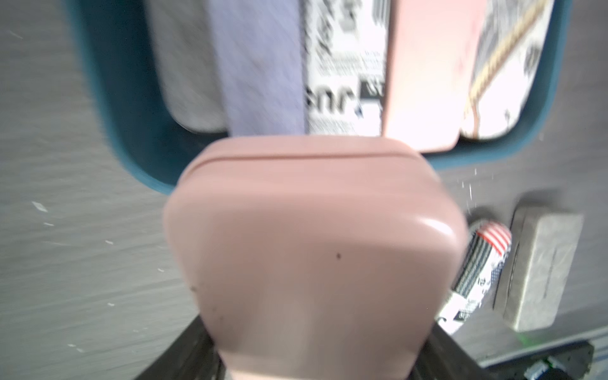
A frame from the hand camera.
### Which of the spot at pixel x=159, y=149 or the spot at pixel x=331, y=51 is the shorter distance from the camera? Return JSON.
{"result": "spot at pixel x=331, y=51"}

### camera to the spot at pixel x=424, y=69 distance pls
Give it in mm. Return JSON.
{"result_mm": 161}

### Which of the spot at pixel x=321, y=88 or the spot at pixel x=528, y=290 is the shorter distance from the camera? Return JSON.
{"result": "spot at pixel x=321, y=88"}

